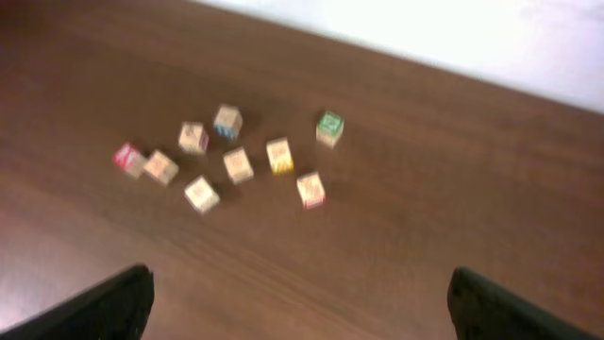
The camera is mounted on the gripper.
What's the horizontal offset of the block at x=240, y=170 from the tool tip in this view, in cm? 8.2 cm to the left, roughly.
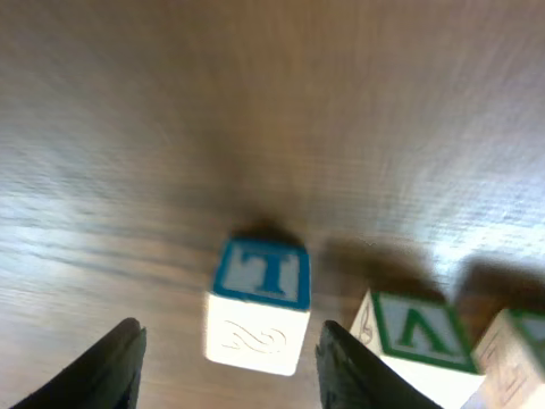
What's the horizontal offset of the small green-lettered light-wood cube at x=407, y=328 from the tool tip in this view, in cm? 5.8 cm to the right, roughly.
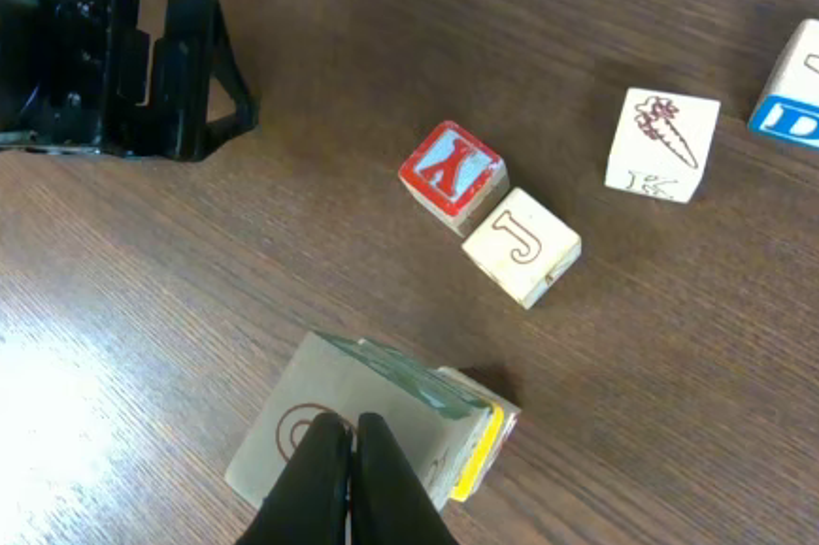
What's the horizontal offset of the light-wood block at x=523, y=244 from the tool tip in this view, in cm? 6.2 cm to the right, roughly.
